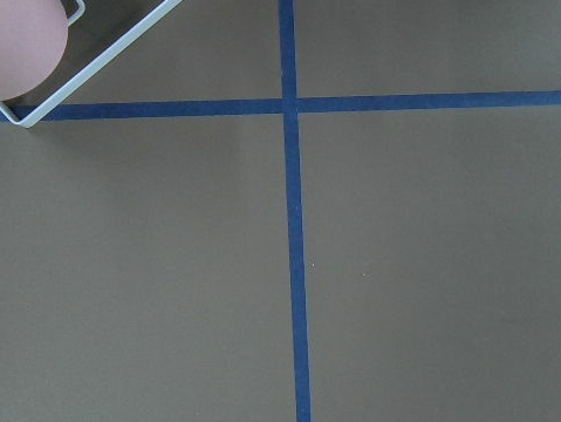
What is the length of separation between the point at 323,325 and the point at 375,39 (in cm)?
19.8

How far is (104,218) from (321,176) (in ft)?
0.485

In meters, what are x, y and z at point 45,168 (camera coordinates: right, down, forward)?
(-0.155, -0.028, 0.369)

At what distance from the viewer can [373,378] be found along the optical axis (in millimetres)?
373

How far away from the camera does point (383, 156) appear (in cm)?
37.2

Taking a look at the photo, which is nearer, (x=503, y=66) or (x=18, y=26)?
(x=18, y=26)

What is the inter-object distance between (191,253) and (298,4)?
182 millimetres

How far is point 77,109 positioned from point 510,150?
11.56 inches

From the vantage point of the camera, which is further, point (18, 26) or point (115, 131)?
point (115, 131)

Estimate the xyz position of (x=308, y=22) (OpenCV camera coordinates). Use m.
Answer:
(0.019, -0.126, 0.370)

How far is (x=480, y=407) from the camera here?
0.374 m

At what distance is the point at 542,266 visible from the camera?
1.226 feet

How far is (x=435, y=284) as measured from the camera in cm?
37.3

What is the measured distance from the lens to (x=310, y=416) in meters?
0.373

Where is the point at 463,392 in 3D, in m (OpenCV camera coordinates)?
(0.129, 0.127, 0.374)

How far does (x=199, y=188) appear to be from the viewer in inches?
14.58

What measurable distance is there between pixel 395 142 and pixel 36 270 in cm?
25.5

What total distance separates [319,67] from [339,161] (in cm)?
6.4

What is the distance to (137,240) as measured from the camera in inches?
14.57

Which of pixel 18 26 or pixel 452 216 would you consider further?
pixel 452 216

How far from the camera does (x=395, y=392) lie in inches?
14.69
